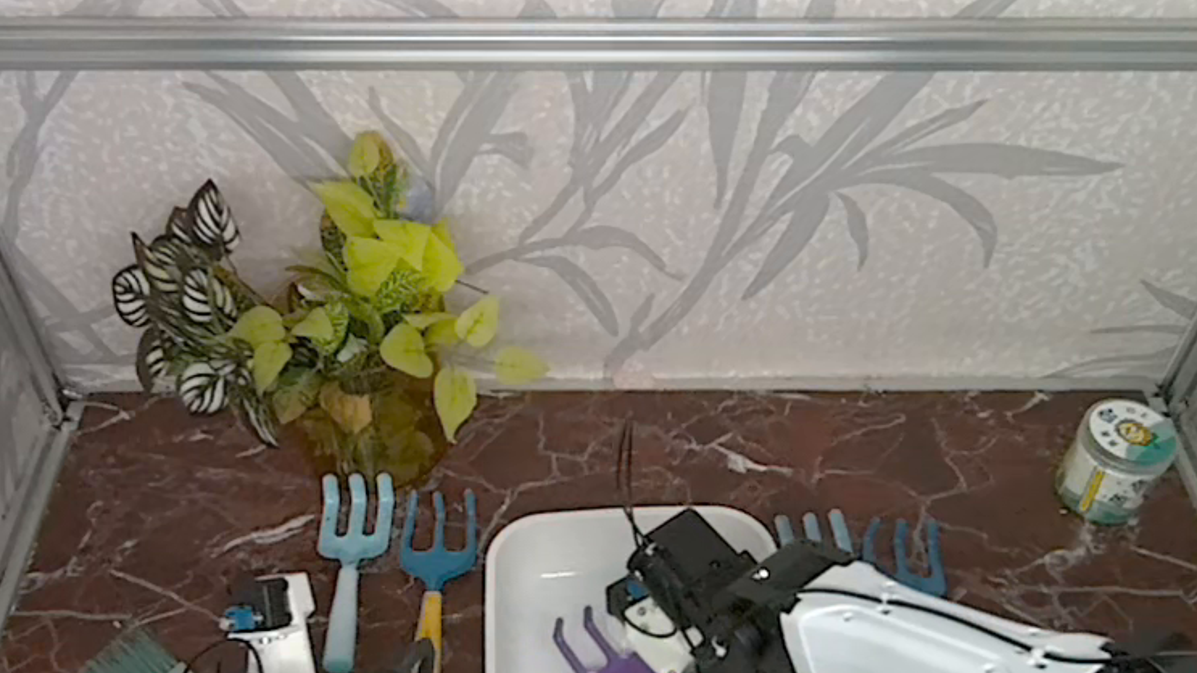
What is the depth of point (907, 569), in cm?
108.5
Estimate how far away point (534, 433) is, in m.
1.197
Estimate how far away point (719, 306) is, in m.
1.203
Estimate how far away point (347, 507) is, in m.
1.126
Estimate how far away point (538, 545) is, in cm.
102.2
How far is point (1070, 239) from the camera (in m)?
1.143
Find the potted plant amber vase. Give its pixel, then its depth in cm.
(358, 350), 102.2 cm
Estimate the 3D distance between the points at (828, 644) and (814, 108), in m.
0.568
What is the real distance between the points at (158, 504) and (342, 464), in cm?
18.1
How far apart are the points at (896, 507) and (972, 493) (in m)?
0.081
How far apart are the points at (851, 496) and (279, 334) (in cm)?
55.6
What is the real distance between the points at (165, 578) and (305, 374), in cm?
25.6
